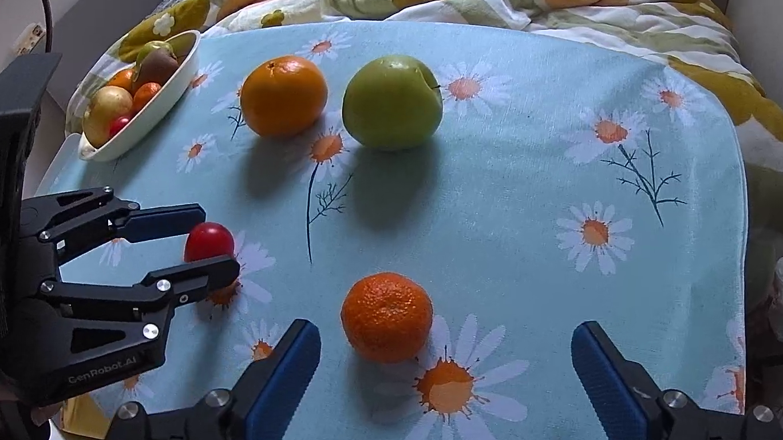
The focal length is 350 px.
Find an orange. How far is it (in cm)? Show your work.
Pixel: (386, 312)
Edge pixels: (341, 306), (430, 328)
Span in pixels = sqrt((430 - 341)^2 + (328 - 306)^2) = 92 px
Actual span ≈ 3.5 cm
Distance from the camera = focal length * actual span / span in pixels = 350 * 3.5 / 92 = 13.3 cm
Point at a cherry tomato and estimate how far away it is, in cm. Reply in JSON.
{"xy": [208, 240], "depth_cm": 15.7}
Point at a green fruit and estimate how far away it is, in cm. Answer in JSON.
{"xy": [392, 100], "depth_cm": 16.1}
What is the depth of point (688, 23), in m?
0.53
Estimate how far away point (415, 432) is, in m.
0.13
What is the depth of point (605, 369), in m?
0.09
